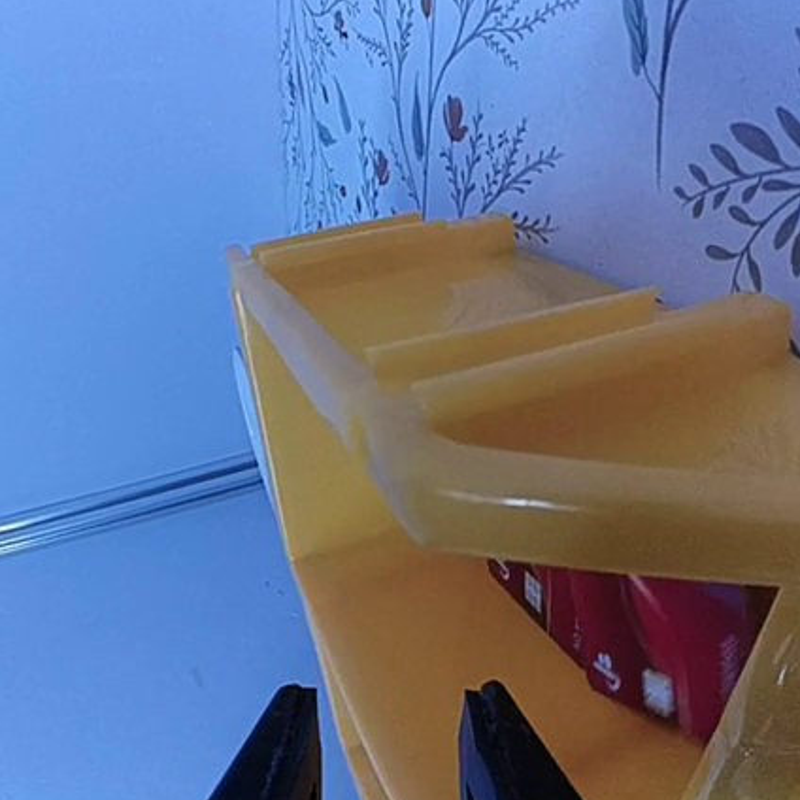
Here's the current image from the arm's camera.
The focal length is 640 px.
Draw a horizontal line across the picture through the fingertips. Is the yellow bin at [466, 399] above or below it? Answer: above
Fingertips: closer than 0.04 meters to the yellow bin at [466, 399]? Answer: no
